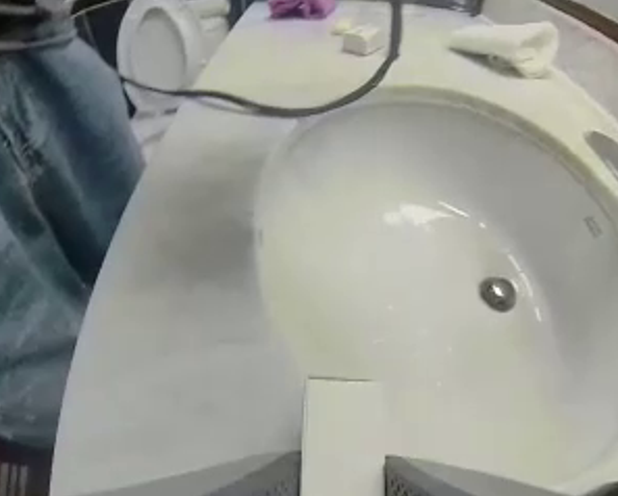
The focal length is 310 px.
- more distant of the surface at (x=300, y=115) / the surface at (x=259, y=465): The surface at (x=300, y=115)
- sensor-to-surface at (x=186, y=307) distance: 180mm
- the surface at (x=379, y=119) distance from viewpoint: 355mm
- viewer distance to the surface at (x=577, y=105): 363mm
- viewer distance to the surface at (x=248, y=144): 282mm
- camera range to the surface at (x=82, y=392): 149mm
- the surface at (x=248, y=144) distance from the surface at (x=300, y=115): 69mm
